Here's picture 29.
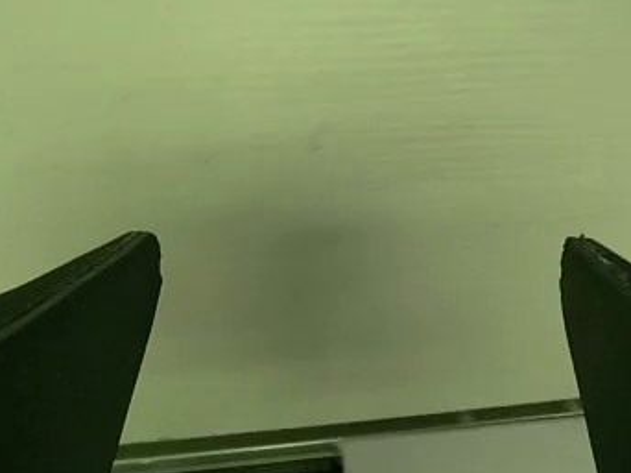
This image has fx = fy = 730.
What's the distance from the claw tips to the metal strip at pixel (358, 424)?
Approximately 0.223 m.
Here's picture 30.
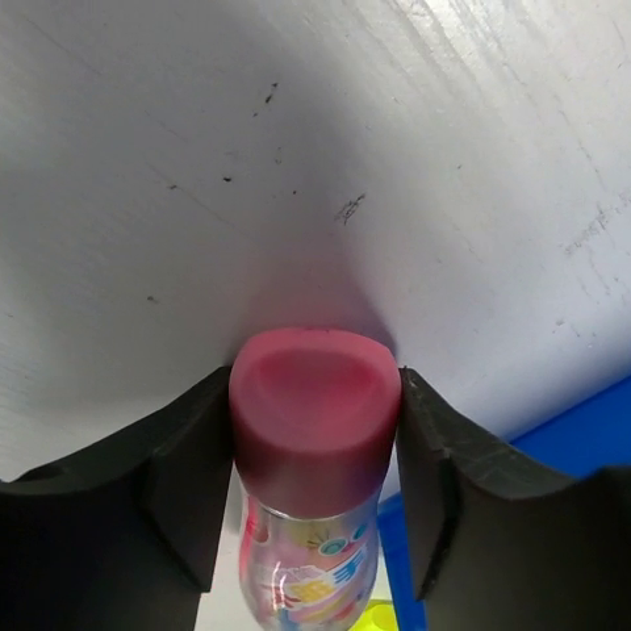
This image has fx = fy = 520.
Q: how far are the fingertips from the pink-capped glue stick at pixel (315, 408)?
Approximately 0.029 m.
